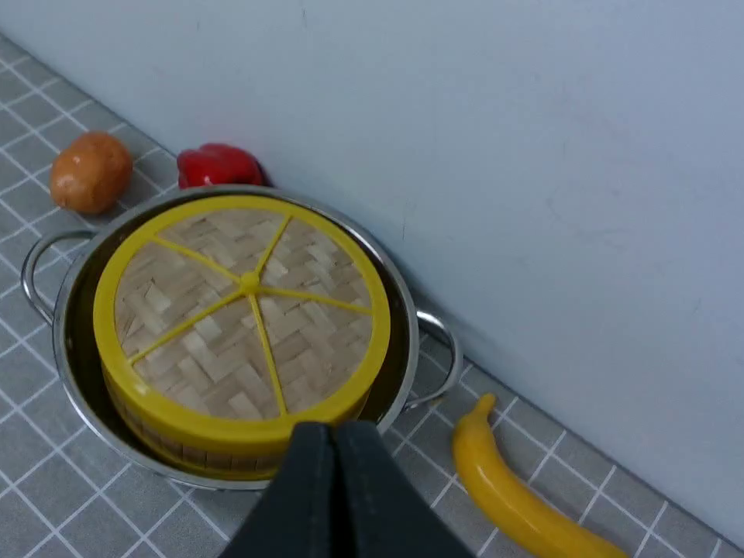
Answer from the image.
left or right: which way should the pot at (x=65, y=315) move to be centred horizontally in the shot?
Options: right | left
right
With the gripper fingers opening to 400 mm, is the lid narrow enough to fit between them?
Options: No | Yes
Yes
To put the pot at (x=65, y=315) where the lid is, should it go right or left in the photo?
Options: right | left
right
